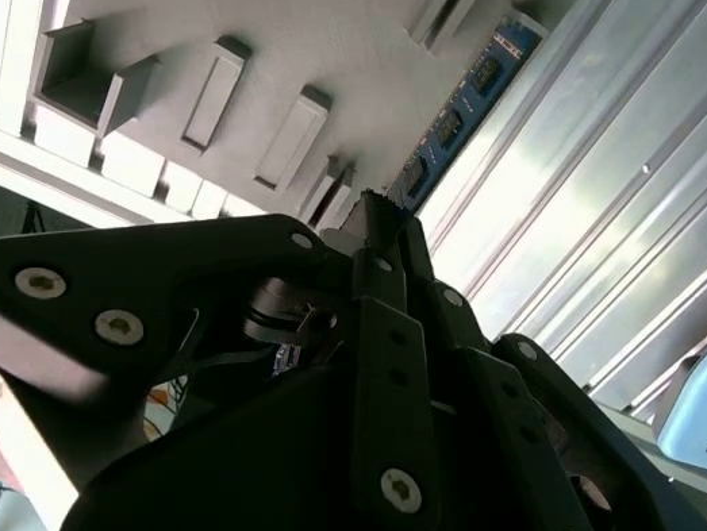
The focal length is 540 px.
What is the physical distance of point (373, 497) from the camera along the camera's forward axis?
0.209ft

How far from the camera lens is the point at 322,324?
4.30 inches

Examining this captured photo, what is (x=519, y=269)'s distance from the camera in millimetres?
333

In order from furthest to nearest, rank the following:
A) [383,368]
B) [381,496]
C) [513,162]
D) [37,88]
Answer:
[513,162]
[37,88]
[383,368]
[381,496]

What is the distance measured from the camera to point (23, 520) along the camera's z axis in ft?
5.667

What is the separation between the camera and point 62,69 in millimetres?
253

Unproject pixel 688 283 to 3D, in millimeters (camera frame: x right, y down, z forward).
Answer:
(208, 11, 332)

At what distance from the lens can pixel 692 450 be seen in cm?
35.2

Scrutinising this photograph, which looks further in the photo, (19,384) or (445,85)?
(445,85)

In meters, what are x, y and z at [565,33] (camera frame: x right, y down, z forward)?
(0.103, -0.113, 0.262)

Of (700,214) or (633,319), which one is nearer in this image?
(700,214)

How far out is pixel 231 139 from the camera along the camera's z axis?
290mm

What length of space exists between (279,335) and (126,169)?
0.242 meters

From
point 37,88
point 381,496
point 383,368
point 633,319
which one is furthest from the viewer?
point 633,319

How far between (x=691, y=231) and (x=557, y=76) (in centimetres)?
12.8

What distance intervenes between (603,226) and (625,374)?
0.122 metres

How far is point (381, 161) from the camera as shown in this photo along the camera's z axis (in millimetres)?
294

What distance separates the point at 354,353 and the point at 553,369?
0.058m

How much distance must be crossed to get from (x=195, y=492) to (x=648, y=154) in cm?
30.3

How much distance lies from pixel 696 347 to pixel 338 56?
0.984 ft

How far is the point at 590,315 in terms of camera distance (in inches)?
13.72

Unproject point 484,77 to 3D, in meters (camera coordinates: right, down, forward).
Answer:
(0.036, -0.051, 0.147)

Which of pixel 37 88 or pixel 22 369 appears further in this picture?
pixel 37 88
